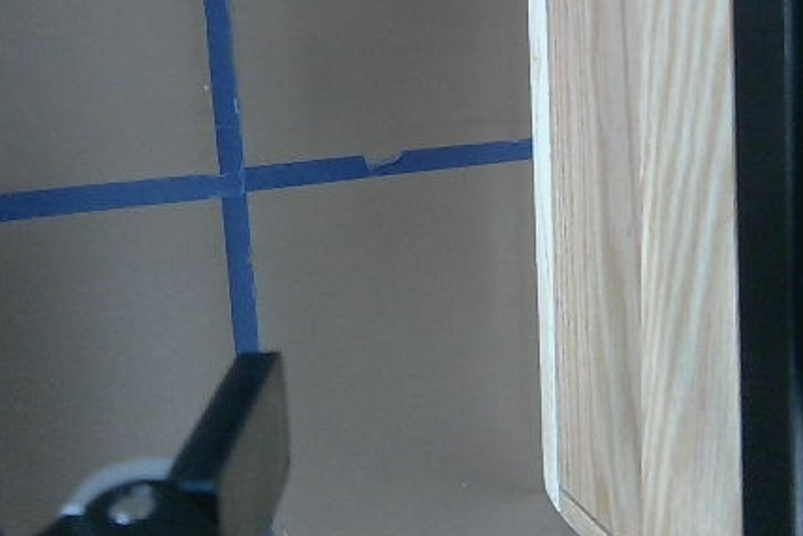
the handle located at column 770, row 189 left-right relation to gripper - right
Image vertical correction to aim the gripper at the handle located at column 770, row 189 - up
